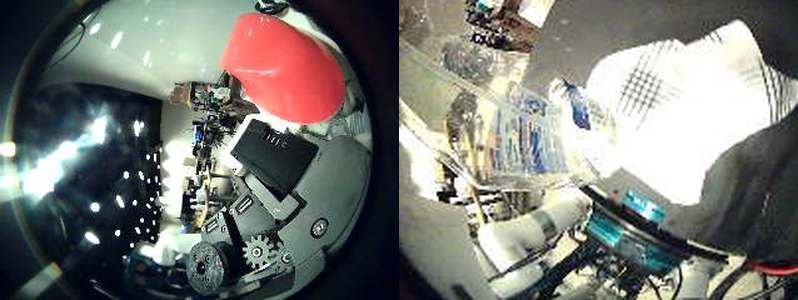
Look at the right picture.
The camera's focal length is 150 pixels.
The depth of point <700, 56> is 14.8 centimeters.
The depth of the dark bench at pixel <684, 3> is 16.7 centimeters.
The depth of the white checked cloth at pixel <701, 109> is 18.2 centimeters.
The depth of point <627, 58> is 20.0 centimeters.
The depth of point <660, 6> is 19.8 centimeters.
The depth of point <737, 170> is 20.1 centimeters.
